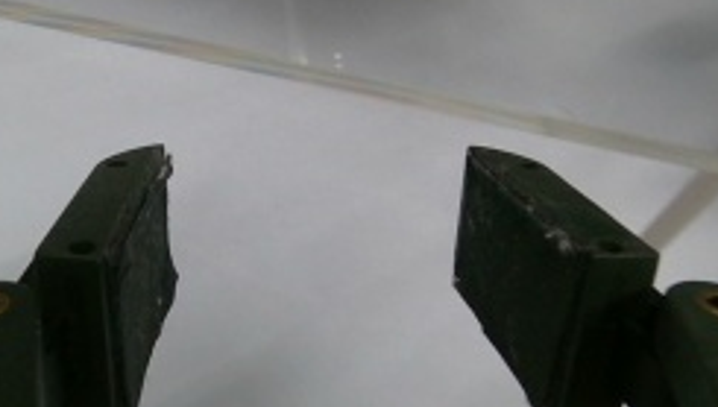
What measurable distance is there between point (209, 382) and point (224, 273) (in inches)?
1.02

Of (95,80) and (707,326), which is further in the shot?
(95,80)

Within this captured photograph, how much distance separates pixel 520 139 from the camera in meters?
0.206

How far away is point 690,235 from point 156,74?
0.164 m

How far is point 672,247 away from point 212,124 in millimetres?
138

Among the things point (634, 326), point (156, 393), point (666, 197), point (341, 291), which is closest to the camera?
point (634, 326)

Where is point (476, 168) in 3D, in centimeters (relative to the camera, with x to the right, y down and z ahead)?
(1.8, -0.5, 10.1)

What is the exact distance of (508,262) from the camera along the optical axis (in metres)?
0.093

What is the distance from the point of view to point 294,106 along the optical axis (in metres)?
0.182

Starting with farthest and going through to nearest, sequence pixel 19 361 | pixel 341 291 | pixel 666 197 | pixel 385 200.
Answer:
pixel 666 197 → pixel 385 200 → pixel 341 291 → pixel 19 361

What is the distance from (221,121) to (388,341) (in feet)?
0.238

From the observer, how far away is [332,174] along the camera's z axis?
0.567 ft

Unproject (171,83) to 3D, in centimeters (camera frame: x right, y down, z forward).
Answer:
(-5.2, -3.3, 17.1)

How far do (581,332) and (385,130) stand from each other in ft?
0.382

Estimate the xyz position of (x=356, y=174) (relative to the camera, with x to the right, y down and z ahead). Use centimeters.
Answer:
(-0.1, -0.8, 17.6)

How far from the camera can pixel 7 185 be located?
0.138 m

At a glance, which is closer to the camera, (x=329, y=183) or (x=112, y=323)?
(x=112, y=323)

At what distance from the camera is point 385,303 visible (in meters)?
0.156

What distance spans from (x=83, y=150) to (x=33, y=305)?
0.093 metres

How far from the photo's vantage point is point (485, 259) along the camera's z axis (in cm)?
9.9

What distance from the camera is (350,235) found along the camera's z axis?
6.44 inches

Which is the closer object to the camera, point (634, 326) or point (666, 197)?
point (634, 326)

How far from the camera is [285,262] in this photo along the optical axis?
15.3 centimetres
